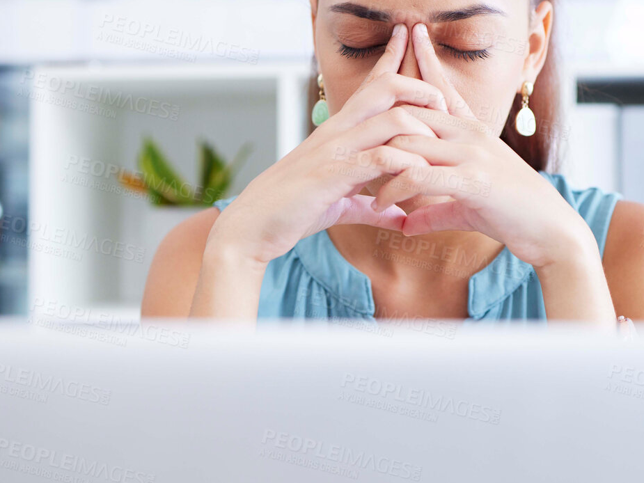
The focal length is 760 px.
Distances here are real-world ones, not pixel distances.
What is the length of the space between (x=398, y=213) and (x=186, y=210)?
1.08 meters

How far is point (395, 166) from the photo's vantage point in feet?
2.44

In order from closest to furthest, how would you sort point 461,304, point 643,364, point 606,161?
1. point 643,364
2. point 461,304
3. point 606,161

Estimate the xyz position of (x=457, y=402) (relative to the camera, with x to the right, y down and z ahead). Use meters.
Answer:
(0.05, 0.05, 0.26)

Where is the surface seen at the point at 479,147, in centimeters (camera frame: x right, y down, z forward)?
(16, -9, 74)

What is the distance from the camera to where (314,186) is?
78cm

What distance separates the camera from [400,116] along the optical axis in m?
0.77

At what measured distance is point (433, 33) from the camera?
3.18ft

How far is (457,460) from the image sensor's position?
0.27 meters

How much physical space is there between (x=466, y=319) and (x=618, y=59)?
38.5 inches

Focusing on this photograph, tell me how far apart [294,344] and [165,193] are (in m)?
1.70

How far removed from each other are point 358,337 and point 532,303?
0.87 m

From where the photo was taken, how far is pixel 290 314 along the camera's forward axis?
118cm

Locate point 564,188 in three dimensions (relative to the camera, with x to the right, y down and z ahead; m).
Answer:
(0.39, -0.08, 1.18)

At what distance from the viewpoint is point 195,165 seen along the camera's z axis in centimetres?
218

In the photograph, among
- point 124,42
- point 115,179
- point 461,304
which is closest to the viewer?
point 461,304

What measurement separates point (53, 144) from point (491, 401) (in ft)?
5.82

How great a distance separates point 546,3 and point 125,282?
1.41 meters

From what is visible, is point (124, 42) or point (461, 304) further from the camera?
point (124, 42)

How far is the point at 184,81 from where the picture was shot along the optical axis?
5.96ft

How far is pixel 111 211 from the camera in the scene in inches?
85.2

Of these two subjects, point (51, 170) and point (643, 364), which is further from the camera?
point (51, 170)

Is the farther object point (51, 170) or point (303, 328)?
point (51, 170)
